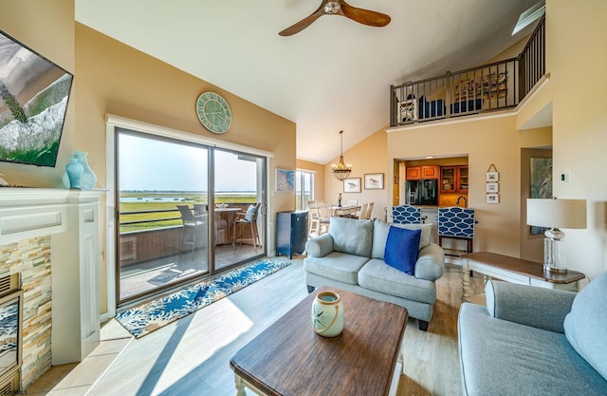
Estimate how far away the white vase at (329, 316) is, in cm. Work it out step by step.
Opposite edges: (328, 290), (328, 337)
Real size ≈ 26.7 cm
Size in the image = 337 - 290 = 47 px
Focal length ≈ 220 px
Depth = focal length · real size / size in the image = 220 · 26.7 / 47 = 125.0 cm
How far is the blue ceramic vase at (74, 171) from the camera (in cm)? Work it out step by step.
Opposite edges: (74, 157), (74, 188)
Real size ≈ 23.8 cm
Size in the image = 188 - 157 = 31 px
Depth = focal length · real size / size in the image = 220 · 23.8 / 31 = 168.9 cm
